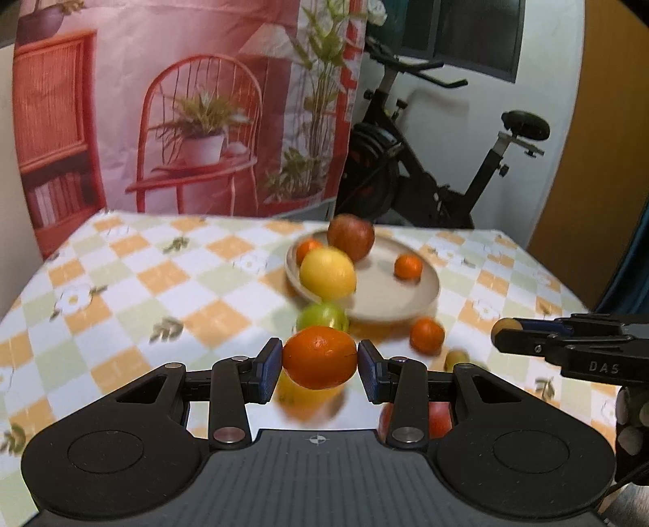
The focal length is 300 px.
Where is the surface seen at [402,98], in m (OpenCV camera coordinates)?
(0.448, -0.928, 1.365)

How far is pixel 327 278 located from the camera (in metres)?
0.311

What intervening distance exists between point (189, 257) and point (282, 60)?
802mm

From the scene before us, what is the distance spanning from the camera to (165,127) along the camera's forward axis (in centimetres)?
65.7

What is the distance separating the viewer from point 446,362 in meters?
0.268

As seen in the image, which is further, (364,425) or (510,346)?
(364,425)

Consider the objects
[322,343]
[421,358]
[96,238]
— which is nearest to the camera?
[322,343]

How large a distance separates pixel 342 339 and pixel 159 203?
80.2cm

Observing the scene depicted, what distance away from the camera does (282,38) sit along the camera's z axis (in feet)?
2.475

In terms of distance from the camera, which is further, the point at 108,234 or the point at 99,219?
the point at 99,219

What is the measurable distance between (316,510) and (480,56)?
1.755 m

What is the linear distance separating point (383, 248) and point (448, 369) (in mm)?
221

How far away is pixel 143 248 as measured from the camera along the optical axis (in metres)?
0.384

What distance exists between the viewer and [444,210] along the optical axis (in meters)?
1.209

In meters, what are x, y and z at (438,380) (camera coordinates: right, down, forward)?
(0.042, 0.037, 0.097)

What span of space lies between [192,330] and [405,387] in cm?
24.6

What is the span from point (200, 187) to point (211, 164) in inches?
2.91

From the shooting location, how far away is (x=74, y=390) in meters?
0.189

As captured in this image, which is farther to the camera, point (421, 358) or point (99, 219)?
point (99, 219)

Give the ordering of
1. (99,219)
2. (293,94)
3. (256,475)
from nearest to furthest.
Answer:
(256,475)
(99,219)
(293,94)

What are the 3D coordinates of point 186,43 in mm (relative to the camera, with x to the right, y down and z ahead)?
(-338, -593, 555)

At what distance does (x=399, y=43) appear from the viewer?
1335 mm

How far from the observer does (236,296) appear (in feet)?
1.088
